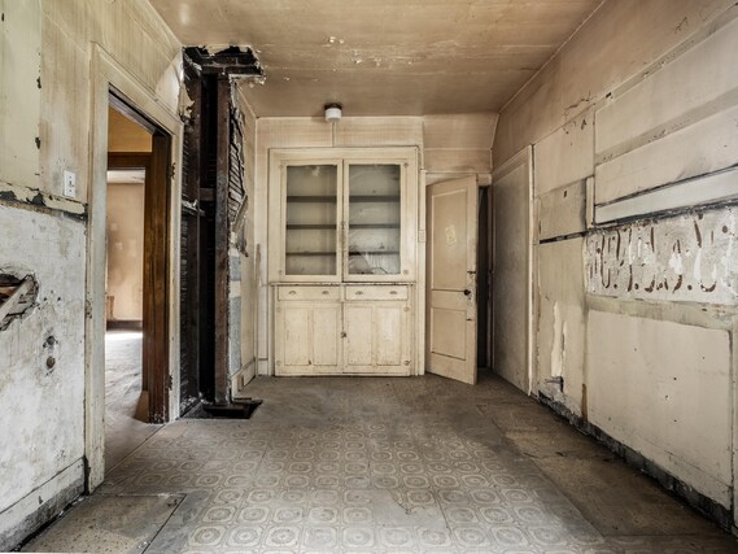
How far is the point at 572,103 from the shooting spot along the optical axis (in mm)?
2854

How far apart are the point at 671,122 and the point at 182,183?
10.1 feet

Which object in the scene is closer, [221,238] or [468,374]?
[221,238]

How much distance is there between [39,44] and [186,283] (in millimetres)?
1828

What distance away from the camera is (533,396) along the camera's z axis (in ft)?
11.3

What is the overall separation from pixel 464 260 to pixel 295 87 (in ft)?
7.68

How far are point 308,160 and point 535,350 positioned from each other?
3.04 metres

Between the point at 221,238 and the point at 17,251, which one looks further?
the point at 221,238

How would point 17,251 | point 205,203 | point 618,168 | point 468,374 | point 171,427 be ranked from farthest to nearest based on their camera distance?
point 468,374, point 205,203, point 171,427, point 618,168, point 17,251

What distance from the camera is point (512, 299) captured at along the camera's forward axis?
3.94 m

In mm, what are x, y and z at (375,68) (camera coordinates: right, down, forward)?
(56, -1767, 3322)

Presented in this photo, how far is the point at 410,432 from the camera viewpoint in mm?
2713

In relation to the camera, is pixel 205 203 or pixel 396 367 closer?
pixel 205 203

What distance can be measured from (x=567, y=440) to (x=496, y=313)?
1.98 metres

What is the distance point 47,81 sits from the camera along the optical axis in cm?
168

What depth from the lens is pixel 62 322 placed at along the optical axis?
179 cm

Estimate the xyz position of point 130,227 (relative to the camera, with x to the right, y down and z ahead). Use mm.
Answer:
(-4491, -927, 7445)

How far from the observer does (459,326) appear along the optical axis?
161 inches

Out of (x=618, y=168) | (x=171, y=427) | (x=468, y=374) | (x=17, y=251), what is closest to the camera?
(x=17, y=251)

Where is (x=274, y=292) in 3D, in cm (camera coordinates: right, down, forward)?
(-105, 17, 436)

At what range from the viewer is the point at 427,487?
6.56 feet

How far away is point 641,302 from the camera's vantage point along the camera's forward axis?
2168 mm

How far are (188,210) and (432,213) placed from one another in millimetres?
2521
